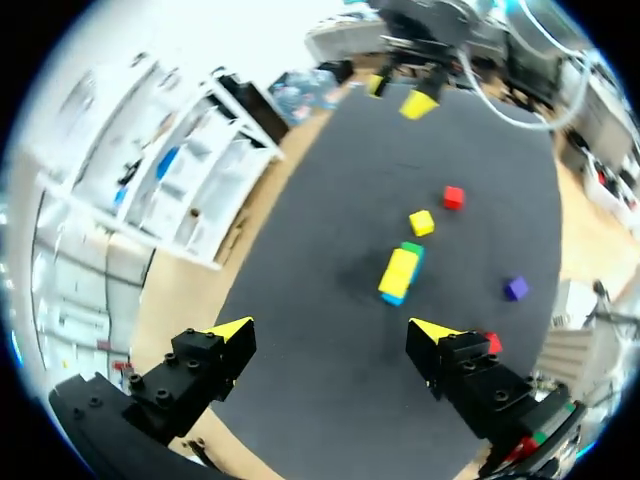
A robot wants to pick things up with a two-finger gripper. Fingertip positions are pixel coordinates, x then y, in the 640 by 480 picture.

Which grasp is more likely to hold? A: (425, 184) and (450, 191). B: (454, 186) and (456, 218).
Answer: B

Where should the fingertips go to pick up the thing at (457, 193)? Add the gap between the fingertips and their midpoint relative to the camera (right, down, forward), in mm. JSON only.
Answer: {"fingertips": [[439, 198], [465, 204]], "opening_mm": 54, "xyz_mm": [235, -83, 348]}

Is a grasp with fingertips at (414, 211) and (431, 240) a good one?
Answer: Yes

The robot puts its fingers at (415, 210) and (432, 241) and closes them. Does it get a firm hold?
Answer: Yes

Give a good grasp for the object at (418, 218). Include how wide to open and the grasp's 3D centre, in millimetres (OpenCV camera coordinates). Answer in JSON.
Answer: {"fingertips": [[407, 231], [435, 221]], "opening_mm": 57, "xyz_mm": [167, -33, 358]}

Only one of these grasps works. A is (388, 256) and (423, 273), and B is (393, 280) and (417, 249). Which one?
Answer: A

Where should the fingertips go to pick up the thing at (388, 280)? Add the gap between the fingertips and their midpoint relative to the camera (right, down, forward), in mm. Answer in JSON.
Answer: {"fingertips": [[384, 270], [417, 283]], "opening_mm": 55, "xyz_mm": [104, 48, 296]}

